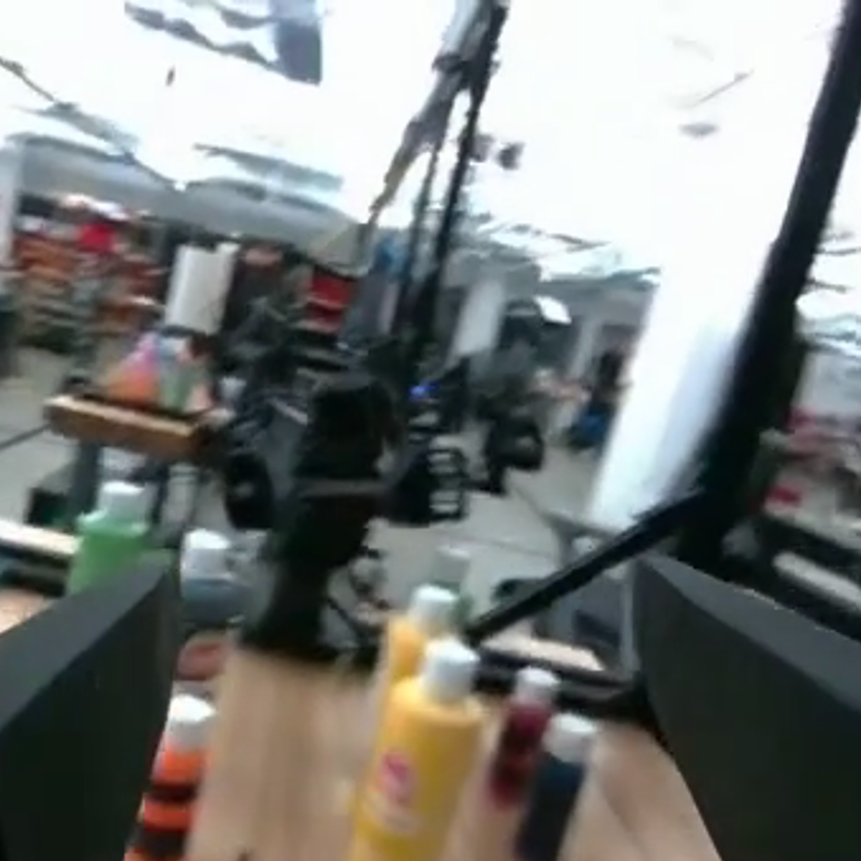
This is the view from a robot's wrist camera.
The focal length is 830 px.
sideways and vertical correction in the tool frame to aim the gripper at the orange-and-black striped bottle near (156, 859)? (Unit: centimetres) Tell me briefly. Move 10.4 centimetres left and 28.6 centimetres down.
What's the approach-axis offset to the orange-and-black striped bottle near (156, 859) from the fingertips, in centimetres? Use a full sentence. Projected onto the approach axis, the distance from the fingertips to the orange-and-black striped bottle near (156, 859) comes to 23.6 centimetres.
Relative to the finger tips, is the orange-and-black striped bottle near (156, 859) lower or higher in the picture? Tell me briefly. The orange-and-black striped bottle near (156, 859) is lower in the picture.
